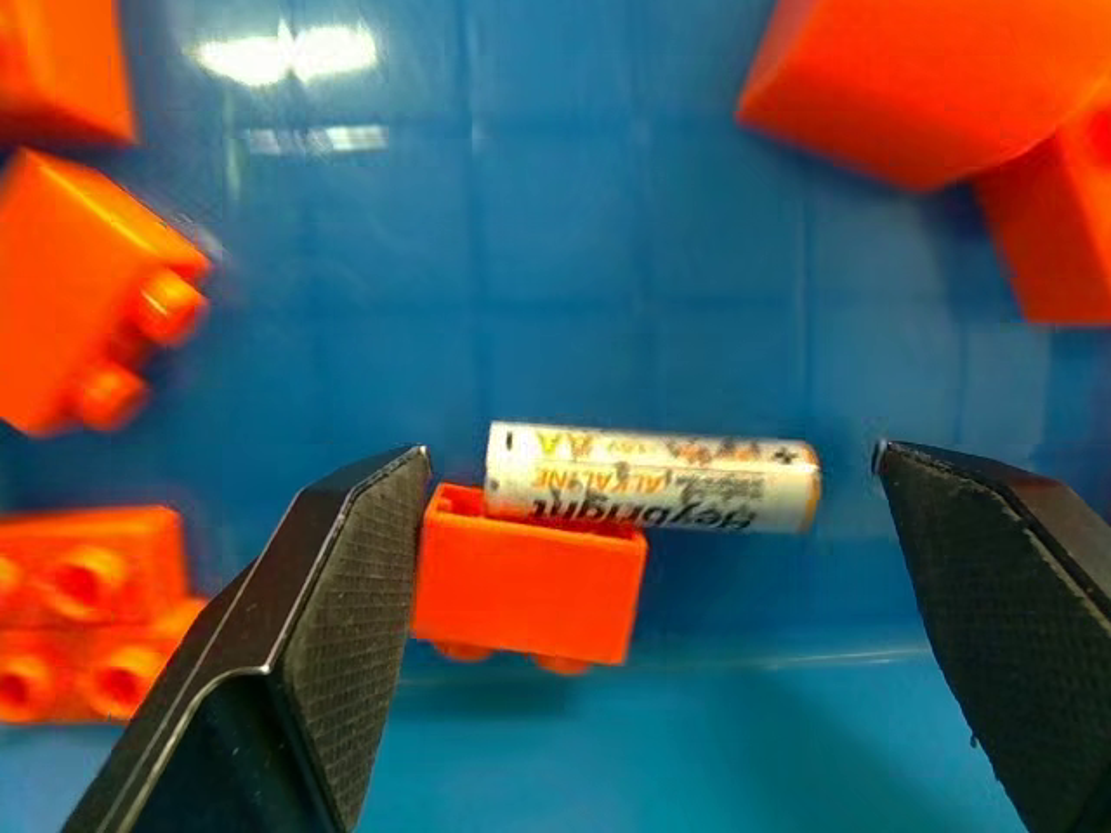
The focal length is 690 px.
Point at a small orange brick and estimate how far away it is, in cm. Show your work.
Location: (530, 583)
Opposite edges: (419, 565), (638, 601)
Apparent size = sqrt((638 - 419)**2 + (601 - 565)**2) = 222 px
Real size ~ 3.1 cm
Depth = focal length * real size / apparent size = 690 * 3.1 / 222 = 9.6 cm
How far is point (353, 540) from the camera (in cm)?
7.4
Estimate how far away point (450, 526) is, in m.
0.095
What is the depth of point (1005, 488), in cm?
7.0
